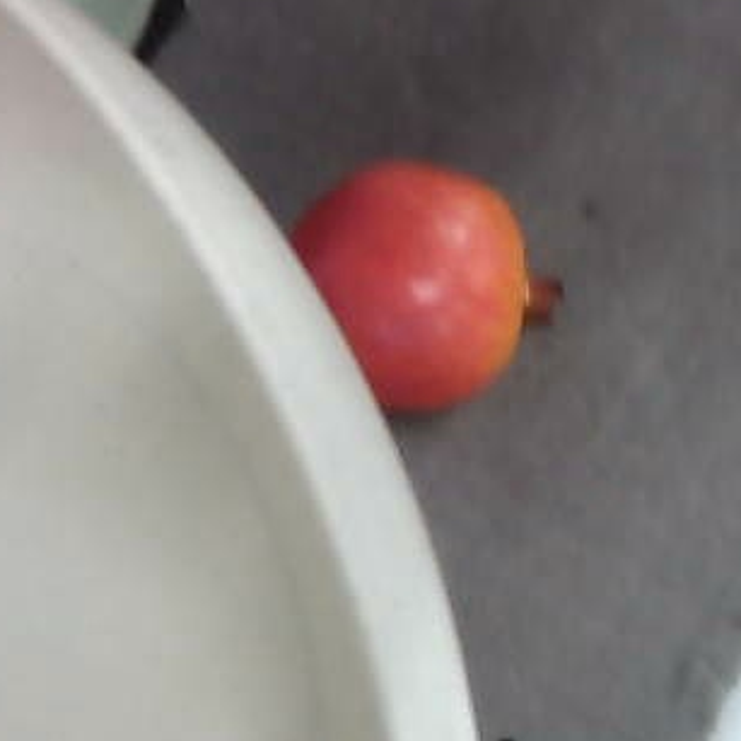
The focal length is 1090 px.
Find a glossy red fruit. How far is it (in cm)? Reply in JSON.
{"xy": [409, 247], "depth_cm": 32.7}
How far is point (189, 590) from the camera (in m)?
0.152
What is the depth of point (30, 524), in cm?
17.2
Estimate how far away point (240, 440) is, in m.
0.139
